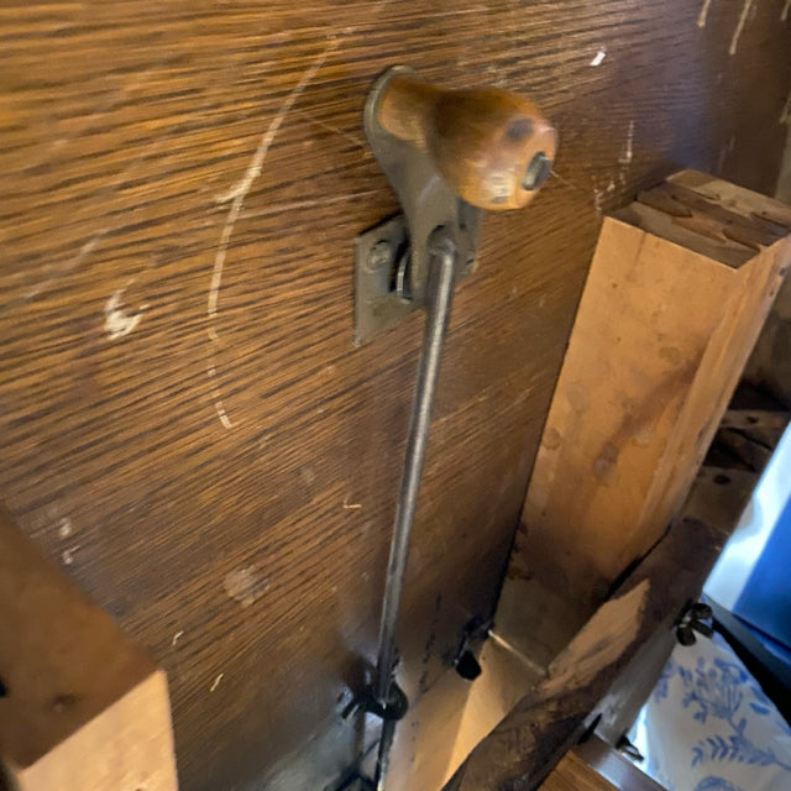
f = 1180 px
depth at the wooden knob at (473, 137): 0.310 m.
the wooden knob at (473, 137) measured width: 0.028 m.
